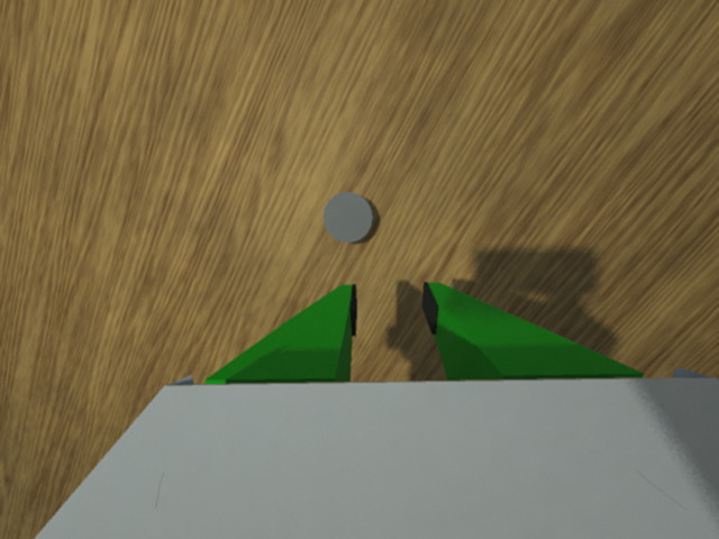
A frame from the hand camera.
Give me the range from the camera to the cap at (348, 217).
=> 7.4 inches.
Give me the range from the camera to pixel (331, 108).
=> 7.4 inches.
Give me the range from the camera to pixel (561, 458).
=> 1.3 inches.
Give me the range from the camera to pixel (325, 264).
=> 8.4 inches.
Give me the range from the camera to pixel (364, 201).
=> 7.3 inches.
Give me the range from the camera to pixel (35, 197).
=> 9.1 inches.
